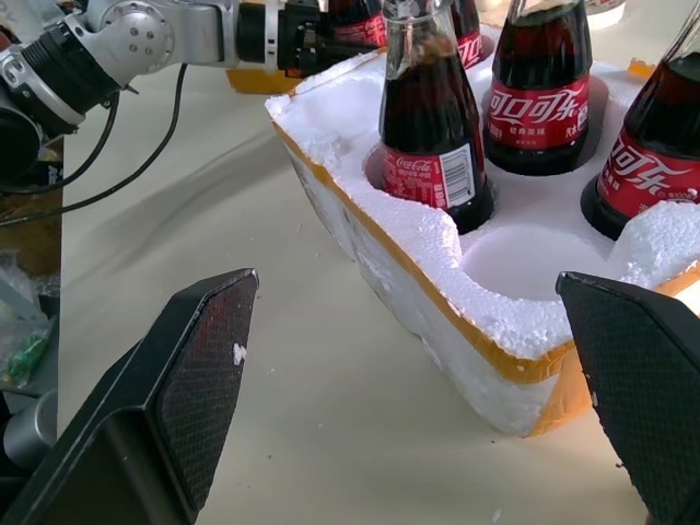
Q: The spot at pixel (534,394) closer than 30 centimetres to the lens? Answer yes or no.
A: yes
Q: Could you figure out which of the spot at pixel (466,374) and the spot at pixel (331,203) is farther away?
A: the spot at pixel (331,203)
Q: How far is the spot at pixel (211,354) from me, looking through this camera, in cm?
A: approx. 7.3 centimetres
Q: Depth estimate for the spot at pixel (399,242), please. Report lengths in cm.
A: approx. 18.2 centimetres
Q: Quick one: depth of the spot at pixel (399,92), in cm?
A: approx. 18.4 centimetres
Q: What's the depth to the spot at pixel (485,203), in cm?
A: approx. 21.8 centimetres
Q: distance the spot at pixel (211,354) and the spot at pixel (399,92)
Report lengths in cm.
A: approx. 14.9 centimetres
